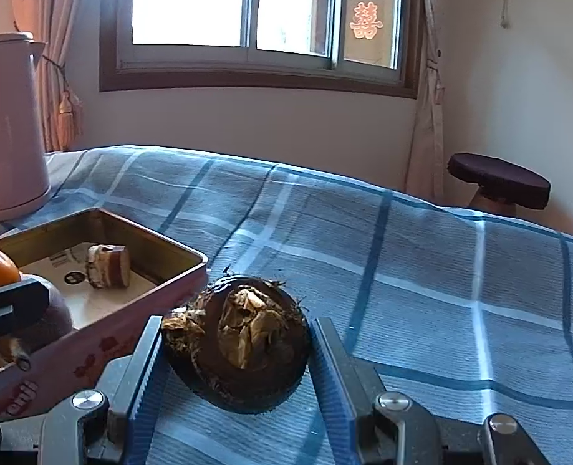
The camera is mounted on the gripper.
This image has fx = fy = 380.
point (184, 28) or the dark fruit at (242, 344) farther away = point (184, 28)
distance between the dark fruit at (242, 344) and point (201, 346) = 0.5 in
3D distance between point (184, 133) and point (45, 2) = 27.0 in
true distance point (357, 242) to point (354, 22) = 73.8 in
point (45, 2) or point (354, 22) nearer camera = point (45, 2)
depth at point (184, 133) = 51.6 in
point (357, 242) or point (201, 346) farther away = point (357, 242)
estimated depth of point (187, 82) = 48.7 in
